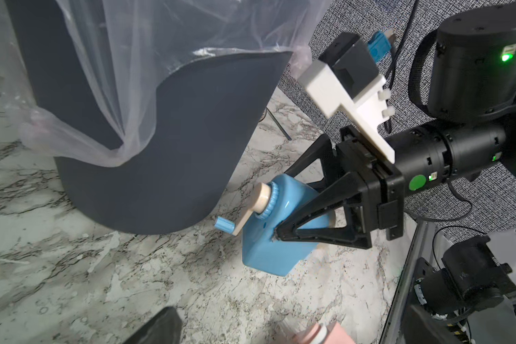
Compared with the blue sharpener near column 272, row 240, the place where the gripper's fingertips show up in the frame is lower.
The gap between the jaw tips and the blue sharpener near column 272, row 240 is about 10 centimeters.
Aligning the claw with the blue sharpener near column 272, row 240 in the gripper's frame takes 1 centimeter left and 4 centimeters down.
